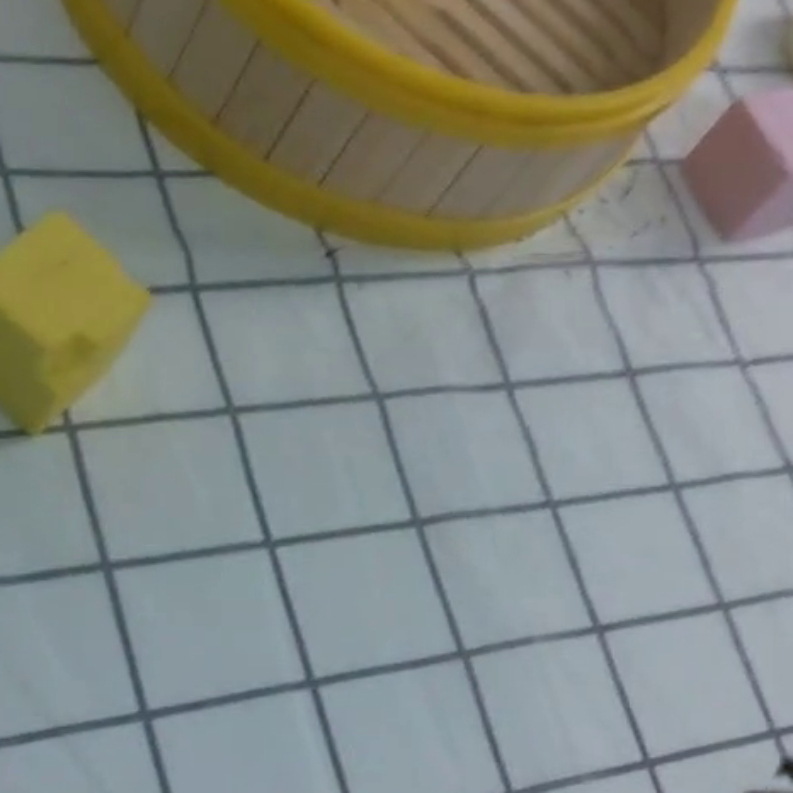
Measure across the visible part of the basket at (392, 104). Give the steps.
Physical size: about 18.2 cm
Edges: (108, 72), (703, 72)
Size in pixels = 703 - 108 = 595 px
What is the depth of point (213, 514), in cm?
42.0
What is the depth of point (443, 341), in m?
0.48
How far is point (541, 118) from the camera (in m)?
0.43
